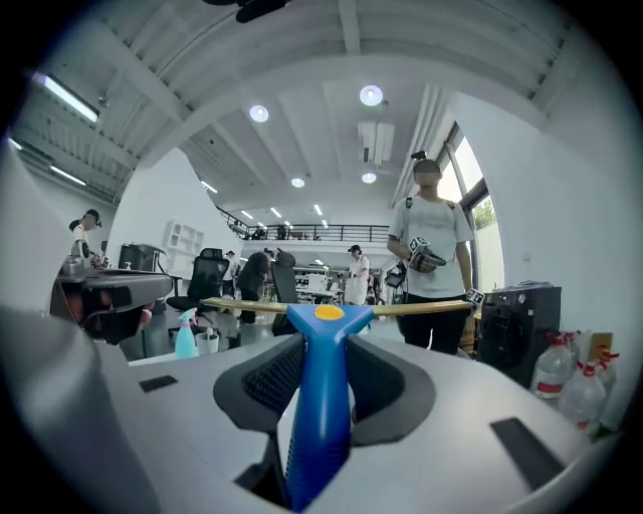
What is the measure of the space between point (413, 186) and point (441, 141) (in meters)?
2.07

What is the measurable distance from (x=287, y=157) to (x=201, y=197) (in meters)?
3.89

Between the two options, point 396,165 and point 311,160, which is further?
point 311,160

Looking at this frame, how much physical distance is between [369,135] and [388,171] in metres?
1.82

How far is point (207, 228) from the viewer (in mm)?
3877

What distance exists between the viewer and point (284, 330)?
127.0cm

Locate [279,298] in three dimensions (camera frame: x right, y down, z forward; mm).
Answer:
(-392, 352, 1279)

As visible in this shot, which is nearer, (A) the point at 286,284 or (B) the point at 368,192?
(A) the point at 286,284

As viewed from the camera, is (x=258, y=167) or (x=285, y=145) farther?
(x=258, y=167)

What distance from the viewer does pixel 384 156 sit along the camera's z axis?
14.420ft

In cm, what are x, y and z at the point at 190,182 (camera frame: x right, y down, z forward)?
(-364.5, -207.7, 307.9)

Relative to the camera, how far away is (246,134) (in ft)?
14.21

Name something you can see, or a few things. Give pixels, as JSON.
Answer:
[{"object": "blue handle", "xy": [319, 393]}]

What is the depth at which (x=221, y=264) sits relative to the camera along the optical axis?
1.84 metres

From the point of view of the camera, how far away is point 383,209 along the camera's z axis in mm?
6468

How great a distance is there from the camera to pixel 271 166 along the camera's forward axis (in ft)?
20.11

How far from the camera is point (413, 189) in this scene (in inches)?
193.01

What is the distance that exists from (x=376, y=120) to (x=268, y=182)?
578.7 cm
